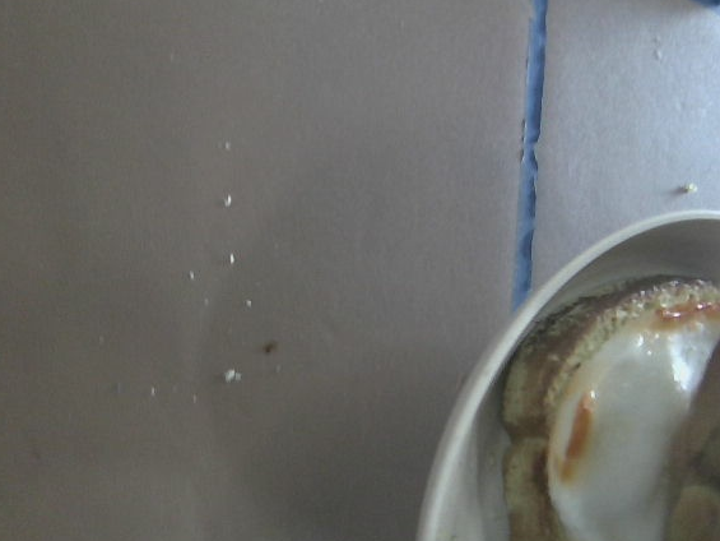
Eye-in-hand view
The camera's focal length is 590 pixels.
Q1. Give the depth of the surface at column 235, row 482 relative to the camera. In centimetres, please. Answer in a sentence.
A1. The camera sees the surface at column 235, row 482 at a depth of 20.0 cm.

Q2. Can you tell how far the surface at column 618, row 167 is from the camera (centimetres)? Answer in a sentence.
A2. Looking through the camera, the surface at column 618, row 167 is about 28.4 cm away.

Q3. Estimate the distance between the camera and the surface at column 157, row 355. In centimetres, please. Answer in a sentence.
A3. The scene depth at the surface at column 157, row 355 is 19.1 cm.

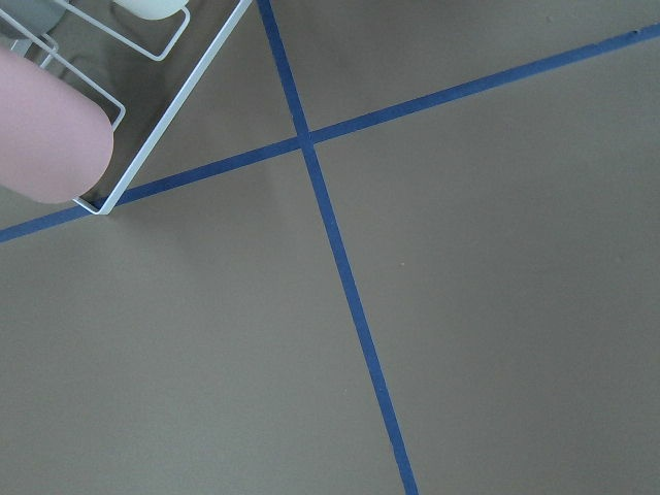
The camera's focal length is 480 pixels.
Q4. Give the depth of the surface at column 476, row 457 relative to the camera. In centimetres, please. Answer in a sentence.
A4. The camera sees the surface at column 476, row 457 at a depth of 38.2 cm.

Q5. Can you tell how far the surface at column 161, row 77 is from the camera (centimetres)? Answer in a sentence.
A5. Looking through the camera, the surface at column 161, row 77 is about 38.2 cm away.

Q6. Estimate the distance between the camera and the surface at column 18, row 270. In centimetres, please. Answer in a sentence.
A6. The scene depth at the surface at column 18, row 270 is 39.4 cm.

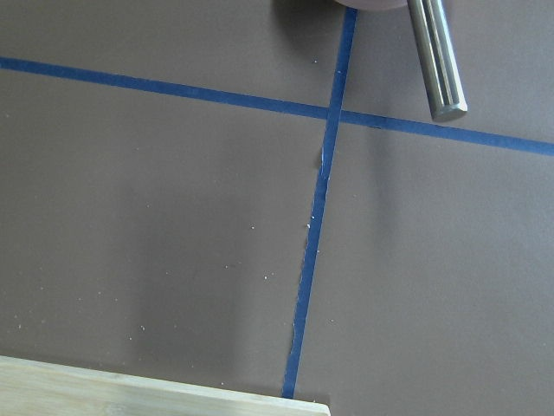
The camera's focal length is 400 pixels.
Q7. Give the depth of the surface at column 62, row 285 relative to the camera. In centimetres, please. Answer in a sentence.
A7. The camera sees the surface at column 62, row 285 at a depth of 33.8 cm.

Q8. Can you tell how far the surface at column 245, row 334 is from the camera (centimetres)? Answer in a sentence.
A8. Looking through the camera, the surface at column 245, row 334 is about 33.4 cm away.

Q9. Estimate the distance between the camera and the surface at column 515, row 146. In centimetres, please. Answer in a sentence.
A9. The scene depth at the surface at column 515, row 146 is 33.2 cm.

